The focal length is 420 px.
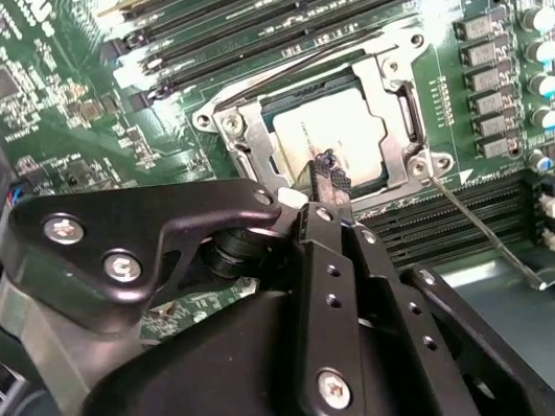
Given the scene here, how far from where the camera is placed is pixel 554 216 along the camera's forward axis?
177 millimetres

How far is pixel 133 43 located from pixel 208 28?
0.029 meters

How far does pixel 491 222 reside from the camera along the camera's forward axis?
198 millimetres

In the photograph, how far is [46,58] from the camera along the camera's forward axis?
171 millimetres

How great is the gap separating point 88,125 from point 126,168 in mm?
25

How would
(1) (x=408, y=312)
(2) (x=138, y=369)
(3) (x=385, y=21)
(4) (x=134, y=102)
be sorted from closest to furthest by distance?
(2) (x=138, y=369), (1) (x=408, y=312), (3) (x=385, y=21), (4) (x=134, y=102)

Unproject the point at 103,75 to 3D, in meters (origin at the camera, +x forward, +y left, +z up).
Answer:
(0.174, 0.072, 0.055)

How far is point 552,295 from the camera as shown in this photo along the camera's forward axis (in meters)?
0.186

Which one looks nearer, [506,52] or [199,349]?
[199,349]

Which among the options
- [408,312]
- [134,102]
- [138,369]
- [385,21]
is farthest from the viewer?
[134,102]

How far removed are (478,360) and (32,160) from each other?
0.197 m

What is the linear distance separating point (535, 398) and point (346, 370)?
0.165 ft

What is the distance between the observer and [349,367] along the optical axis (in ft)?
0.229

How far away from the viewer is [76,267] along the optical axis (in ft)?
0.223

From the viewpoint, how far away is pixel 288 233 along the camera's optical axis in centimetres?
11.9

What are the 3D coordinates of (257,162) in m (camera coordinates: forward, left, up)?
(0.183, 0.009, 0.020)

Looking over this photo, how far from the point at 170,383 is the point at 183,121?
5.46 inches

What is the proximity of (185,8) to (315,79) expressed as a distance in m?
0.056

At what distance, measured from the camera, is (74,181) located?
0.648ft

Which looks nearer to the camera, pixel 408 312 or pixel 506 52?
pixel 408 312

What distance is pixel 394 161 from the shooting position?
7.04 inches

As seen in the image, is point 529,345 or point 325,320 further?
point 529,345

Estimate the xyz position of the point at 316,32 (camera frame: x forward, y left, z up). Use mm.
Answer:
(161, -15, 68)
